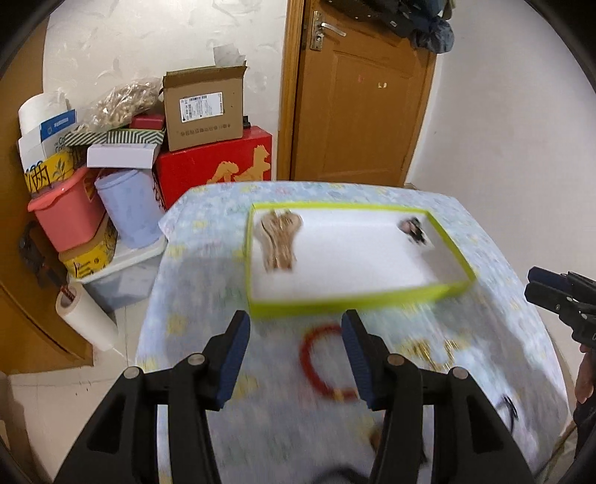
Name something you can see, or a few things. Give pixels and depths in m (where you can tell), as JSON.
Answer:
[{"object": "table", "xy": [481, 245], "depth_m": 0.334}, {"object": "red bracelet", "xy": [328, 365]}, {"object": "green-edged box", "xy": [358, 299], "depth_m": 0.205}]

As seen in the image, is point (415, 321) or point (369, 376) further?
point (415, 321)

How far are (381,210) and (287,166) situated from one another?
2.486 ft

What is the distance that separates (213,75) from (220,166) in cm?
31.2

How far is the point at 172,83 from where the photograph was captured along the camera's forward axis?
16.86 inches

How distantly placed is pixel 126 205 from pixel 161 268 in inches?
17.71

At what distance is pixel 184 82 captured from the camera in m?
0.45

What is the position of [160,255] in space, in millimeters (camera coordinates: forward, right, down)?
(660, -439, 2)

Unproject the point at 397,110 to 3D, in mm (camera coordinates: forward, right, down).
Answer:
(961, 553, -782)

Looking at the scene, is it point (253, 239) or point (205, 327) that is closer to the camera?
point (205, 327)

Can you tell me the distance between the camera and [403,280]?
0.854ft

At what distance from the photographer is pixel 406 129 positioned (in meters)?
1.08

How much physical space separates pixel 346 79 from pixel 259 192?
791mm

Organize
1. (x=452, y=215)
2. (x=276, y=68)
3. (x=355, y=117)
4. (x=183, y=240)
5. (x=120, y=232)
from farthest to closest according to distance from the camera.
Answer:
(x=355, y=117) → (x=276, y=68) → (x=120, y=232) → (x=452, y=215) → (x=183, y=240)

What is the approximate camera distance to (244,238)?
0.29 meters

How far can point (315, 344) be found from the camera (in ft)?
0.66

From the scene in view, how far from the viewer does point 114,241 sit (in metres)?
0.61

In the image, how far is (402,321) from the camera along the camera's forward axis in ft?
0.73
